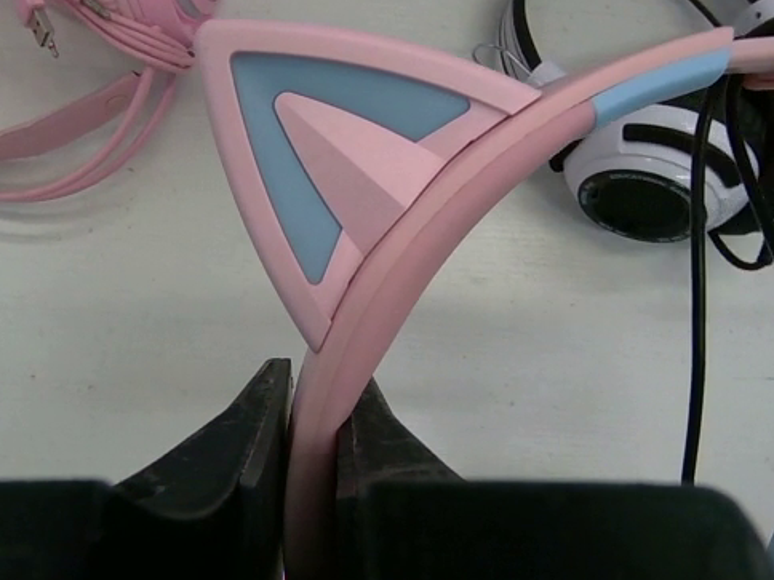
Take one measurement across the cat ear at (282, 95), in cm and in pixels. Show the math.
True size ~ 4.1 cm
Edge pixels: (203, 26), (409, 206)
Apparent size = sqrt((409 - 203)**2 + (206 - 26)**2) = 274 px
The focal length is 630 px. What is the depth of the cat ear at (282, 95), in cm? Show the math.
Distance = focal length * true size / apparent size = 630 * 4.1 / 274 = 9.4 cm
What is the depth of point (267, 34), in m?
0.093
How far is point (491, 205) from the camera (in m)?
0.099
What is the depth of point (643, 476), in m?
0.391
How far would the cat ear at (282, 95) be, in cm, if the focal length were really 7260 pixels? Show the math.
Distance = focal length * true size / apparent size = 7260 * 4.1 / 274 = 108.6 cm
